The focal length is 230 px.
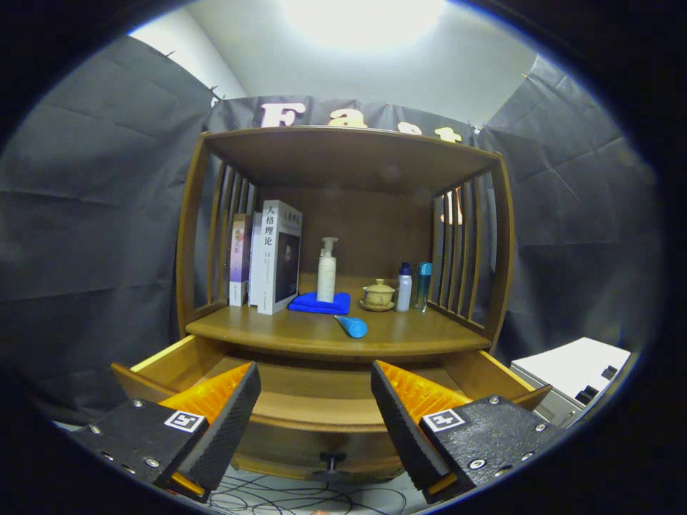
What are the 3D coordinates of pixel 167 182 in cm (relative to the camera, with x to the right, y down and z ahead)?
(-76.3, -39.8, 77.0)

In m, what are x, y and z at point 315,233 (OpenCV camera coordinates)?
(-0.079, -0.079, 0.662)

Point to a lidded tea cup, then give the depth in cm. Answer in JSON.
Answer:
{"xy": [379, 295], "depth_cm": 54.0}

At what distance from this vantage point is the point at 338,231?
66.6 centimetres

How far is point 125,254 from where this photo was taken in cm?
59.8

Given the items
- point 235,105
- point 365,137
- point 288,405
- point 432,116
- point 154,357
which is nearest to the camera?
point 154,357

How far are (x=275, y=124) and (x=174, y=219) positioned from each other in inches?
31.52

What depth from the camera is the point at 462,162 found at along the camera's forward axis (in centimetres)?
37.9

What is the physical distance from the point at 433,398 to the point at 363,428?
128 mm

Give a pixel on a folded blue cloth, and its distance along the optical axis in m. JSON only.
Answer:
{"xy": [314, 305], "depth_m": 0.510}

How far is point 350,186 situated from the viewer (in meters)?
0.623

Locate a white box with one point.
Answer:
[573, 368]

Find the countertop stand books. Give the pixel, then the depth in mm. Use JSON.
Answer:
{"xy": [273, 257], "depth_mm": 447}

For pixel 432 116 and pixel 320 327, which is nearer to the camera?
pixel 320 327

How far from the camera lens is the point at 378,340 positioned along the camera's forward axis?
355 millimetres

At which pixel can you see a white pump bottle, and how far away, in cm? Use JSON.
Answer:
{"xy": [328, 270], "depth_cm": 55.5}

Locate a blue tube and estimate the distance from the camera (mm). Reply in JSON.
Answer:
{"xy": [353, 326], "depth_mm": 369}

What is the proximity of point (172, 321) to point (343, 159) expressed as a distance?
0.964m

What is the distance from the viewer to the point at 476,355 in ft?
1.085

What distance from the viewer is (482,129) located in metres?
1.204

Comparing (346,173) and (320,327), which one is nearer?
(320,327)

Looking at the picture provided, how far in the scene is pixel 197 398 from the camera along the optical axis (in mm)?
79

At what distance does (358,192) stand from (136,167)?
2.954 ft
